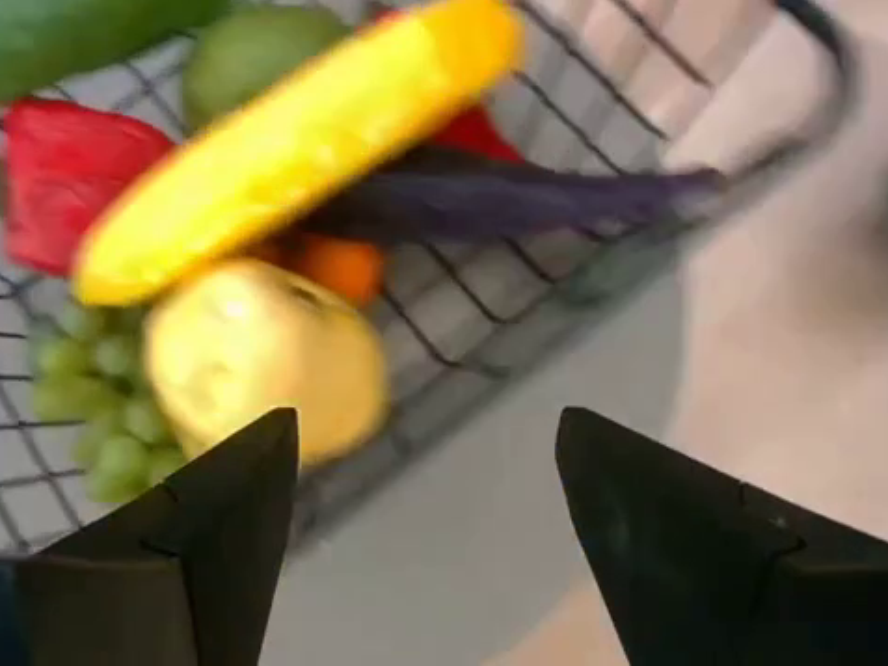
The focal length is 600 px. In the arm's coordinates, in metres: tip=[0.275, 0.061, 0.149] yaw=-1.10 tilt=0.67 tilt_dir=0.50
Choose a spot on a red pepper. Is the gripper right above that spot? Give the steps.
Red pepper: at (62, 168)
Spot straight below the gripper: (400, 496)
Error right in the image: about -0.113 m
Error up in the image: about 0.100 m
Image right, in the arm's axes = (cos(yaw), sin(yaw)) = (cos(-1.10), sin(-1.10)) = (0.454, -0.891)
Image up, in the arm's axes = (-sin(yaw), cos(yaw)) = (0.891, 0.454)
Move = error right * image right + error up * image up = -0.113 * (0.454, -0.891) + 0.100 * (0.891, 0.454) = (0.038, 0.146) m
Target = tip + move = (0.275, 0.061) + (0.038, 0.146) = (0.313, 0.207) m
Length of the move = sqrt(0.038^2 + 0.146^2) = 0.151 m
Lined up (within 0.02 m)? 0.151 >= 0.02, so no
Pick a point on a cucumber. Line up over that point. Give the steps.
Cucumber: at (8, 41)
Spot straight below the gripper: (400, 496)
Error right in the image: about -0.122 m
Error up in the image: about 0.131 m
Image right, in the arm's axes = (cos(yaw), sin(yaw)) = (cos(-1.10), sin(-1.10)) = (0.454, -0.891)
Image up, in the arm's axes = (-sin(yaw), cos(yaw)) = (0.891, 0.454)
Move = error right * image right + error up * image up = -0.122 * (0.454, -0.891) + 0.131 * (0.891, 0.454) = (0.061, 0.168) m
Target = tip + move = (0.275, 0.061) + (0.061, 0.168) = (0.336, 0.229) m
Length of the move = sqrt(0.061^2 + 0.168^2) = 0.179 m
Already lined up (within 0.02 m)? 0.179 >= 0.02, so no
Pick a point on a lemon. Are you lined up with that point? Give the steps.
Lemon: at (263, 354)
Spot straight below the gripper: (400, 496)
Error right in the image: about -0.037 m
Error up in the image: about 0.029 m
Image right, in the arm's axes = (cos(yaw), sin(yaw)) = (cos(-1.10), sin(-1.10)) = (0.454, -0.891)
Image up, in the arm's axes = (-sin(yaw), cos(yaw)) = (0.891, 0.454)
Move = error right * image right + error up * image up = -0.037 * (0.454, -0.891) + 0.029 * (0.891, 0.454) = (0.009, 0.046) m
Target = tip + move = (0.275, 0.061) + (0.009, 0.046) = (0.284, 0.107) m
Length of the move = sqrt(0.009^2 + 0.046^2) = 0.047 m
Lined up (within 0.02 m)? 0.047 >= 0.02, so no
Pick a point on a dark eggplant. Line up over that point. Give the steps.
Dark eggplant: at (512, 198)
Spot straight below the gripper: (400, 496)
Error right in the image: about 0.039 m
Error up in the image: about 0.094 m
Image right, in the arm's axes = (cos(yaw), sin(yaw)) = (cos(-1.10), sin(-1.10)) = (0.454, -0.891)
Image up, in the arm's axes = (-sin(yaw), cos(yaw)) = (0.891, 0.454)
Move = error right * image right + error up * image up = 0.039 * (0.454, -0.891) + 0.094 * (0.891, 0.454) = (0.101, 0.008) m
Target = tip + move = (0.275, 0.061) + (0.101, 0.008) = (0.376, 0.069) m
Length of the move = sqrt(0.101^2 + 0.008^2) = 0.101 m
Already lined up (within 0.02 m)? 0.101 >= 0.02, so no
